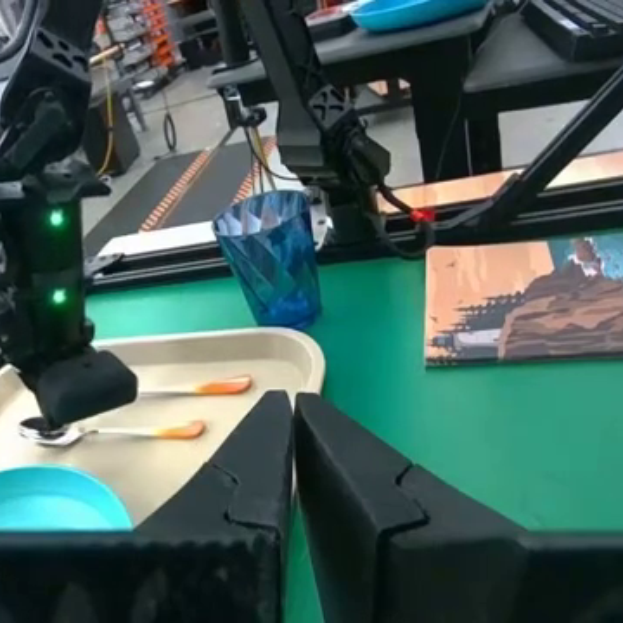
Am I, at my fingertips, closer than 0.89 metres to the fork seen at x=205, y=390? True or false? True
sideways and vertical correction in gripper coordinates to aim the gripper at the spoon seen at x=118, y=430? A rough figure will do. The gripper should go 5 inches to the left and 8 inches down.
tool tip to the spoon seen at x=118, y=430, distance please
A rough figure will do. 16 inches, roughly.
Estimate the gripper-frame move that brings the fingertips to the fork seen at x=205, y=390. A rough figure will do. Using the gripper's own axes, the move from the fingertips to the fork seen at x=205, y=390 is 2 inches to the left, 7 inches down and 13 inches forward.
